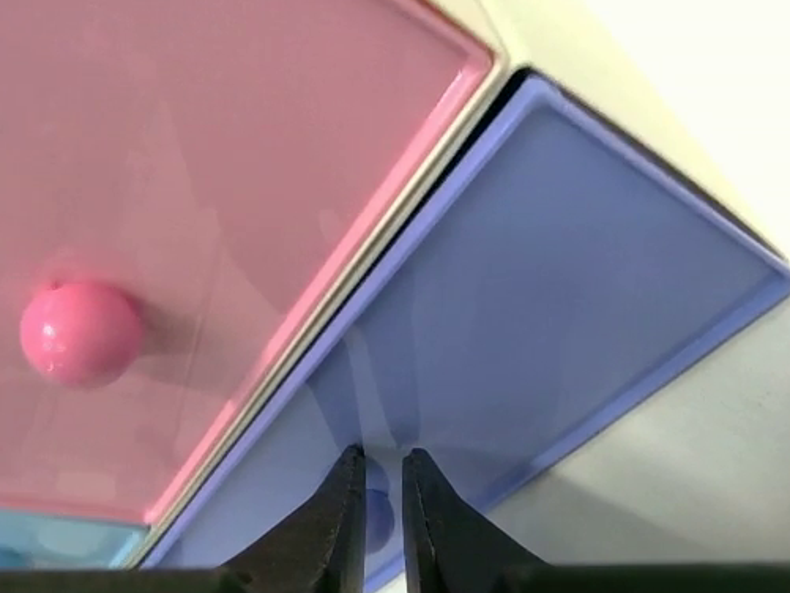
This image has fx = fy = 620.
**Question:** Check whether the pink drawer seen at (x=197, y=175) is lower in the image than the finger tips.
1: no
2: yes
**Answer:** 1

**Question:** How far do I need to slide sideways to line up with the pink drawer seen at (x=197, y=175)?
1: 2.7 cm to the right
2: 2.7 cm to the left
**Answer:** 2

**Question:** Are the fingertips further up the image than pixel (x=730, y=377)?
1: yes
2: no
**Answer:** 2

